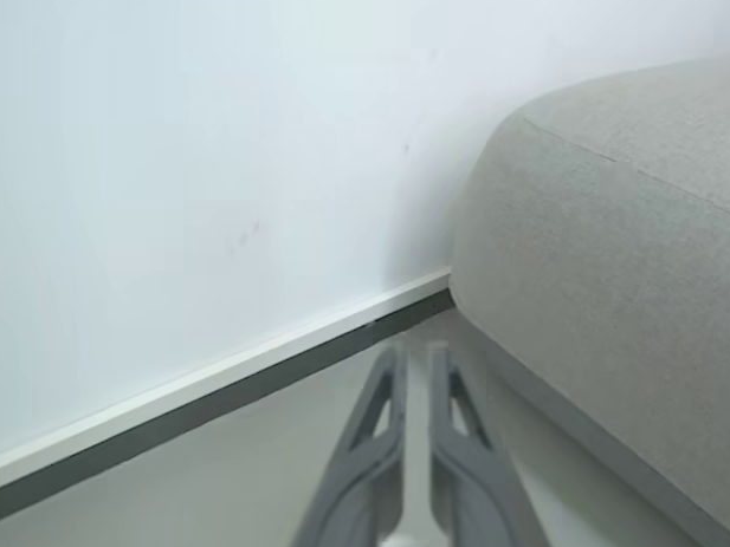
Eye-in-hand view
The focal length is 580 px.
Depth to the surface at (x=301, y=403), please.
The camera is 65.6 centimeters from the surface at (x=301, y=403).
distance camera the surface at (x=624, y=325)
Roughly 44.8 centimeters from the viewpoint.
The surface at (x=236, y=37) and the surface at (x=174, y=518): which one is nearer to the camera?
Pretty sure it's the surface at (x=236, y=37).
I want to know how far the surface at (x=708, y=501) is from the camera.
Its depth is about 43.1 centimeters.
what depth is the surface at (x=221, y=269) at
Its depth is about 56.3 centimeters.
